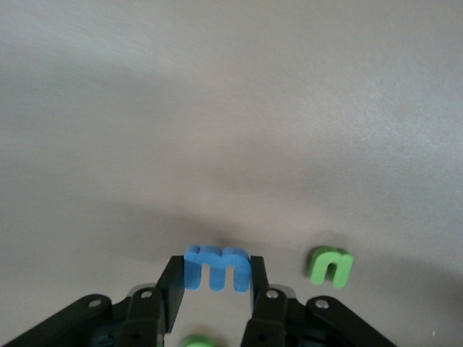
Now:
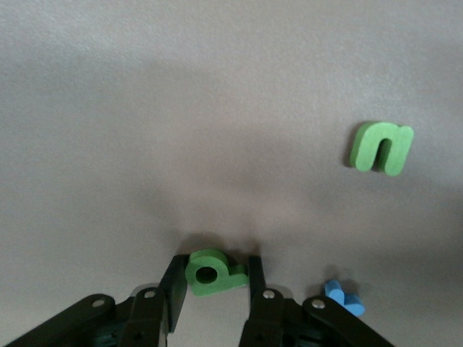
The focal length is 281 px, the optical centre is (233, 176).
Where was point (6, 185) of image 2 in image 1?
[49, 284]
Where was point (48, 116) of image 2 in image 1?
[84, 238]
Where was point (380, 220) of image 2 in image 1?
hidden
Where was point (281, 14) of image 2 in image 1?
[255, 176]
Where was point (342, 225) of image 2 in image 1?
hidden
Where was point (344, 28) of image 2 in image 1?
[301, 186]
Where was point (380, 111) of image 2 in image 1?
[329, 240]
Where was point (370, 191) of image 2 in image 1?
[325, 294]
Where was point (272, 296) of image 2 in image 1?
on the gripper
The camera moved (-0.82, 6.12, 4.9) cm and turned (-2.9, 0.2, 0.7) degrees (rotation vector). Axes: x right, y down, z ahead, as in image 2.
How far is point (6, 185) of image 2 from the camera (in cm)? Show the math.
Match in image 1: (49, 284)
Lens distortion: small
Corrected for the turn = (49, 284) rotated by (2.9, -0.2, -0.7) degrees = (52, 270)
Parallax in y = 270 − 185 = 85 px
Pixels from centre = 270 − 176 = 94 px
Depth = (focal length × move down − pixels from centre × move ahead) / parallax = (281 × 6.12 − 94 × 4.9) / 85 = (1719.72 − 460.6) / 85 = 1259.12 / 85 = 14.8 cm
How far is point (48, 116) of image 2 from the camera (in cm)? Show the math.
Match in image 1: (84, 238)
Lens distortion: small
Corrected for the turn = (84, 238) rotated by (2.9, -0.2, -0.7) degrees = (85, 225)
Parallax in y = 225 − 116 = 109 px
Pixels from centre = 225 − 176 = 49 px
Depth = (focal length × move down − pixels from centre × move ahead) / parallax = (281 × 6.12 − 49 × 4.9) / 109 = (1719.72 − 240.1) / 109 = 1479.62 / 109 = 13.6 cm
